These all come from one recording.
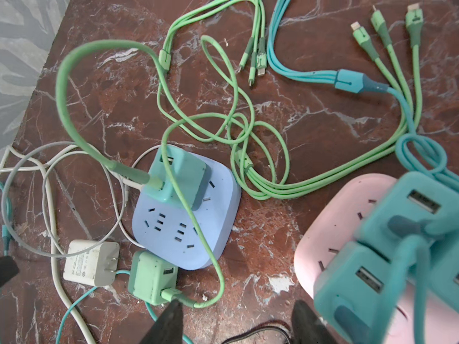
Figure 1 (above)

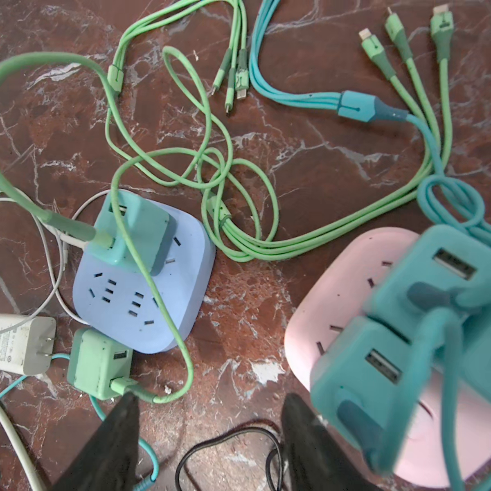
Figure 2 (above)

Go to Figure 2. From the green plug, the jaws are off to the left as seen in the photo.
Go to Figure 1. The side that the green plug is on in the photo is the right.
